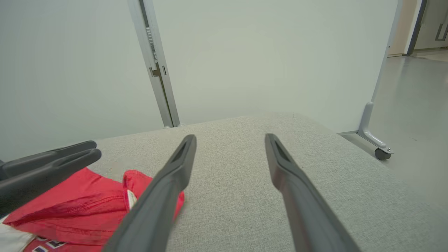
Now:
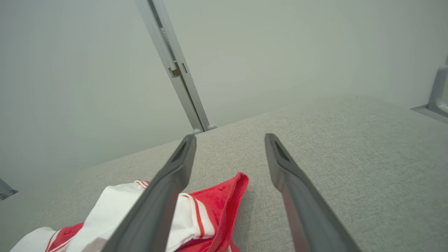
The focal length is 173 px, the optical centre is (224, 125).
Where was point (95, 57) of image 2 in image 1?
[80, 45]
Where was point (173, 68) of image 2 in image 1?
[154, 68]
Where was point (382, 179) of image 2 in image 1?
hidden
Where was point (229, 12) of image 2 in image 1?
[209, 31]
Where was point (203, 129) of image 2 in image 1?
[173, 126]
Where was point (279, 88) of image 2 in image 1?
[243, 101]
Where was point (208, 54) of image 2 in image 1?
[187, 62]
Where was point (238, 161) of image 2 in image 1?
[199, 148]
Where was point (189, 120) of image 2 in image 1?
[161, 117]
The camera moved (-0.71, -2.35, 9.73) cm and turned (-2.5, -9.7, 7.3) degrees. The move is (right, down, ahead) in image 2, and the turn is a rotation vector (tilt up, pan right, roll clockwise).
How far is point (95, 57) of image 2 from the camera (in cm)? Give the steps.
Same point in image 1: (80, 45)
Lens distortion: too large to triangulate
Depth by eye ~ 57.3 cm
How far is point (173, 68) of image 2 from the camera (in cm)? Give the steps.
Same point in image 1: (154, 68)
Lens distortion: small
Corrected for the turn = (154, 68) rotated by (2.5, 9.7, -7.3) degrees = (179, 70)
Shift in x = 179 - 173 = 6 px, too small to triangulate
Depth by eye ~ 61.3 cm
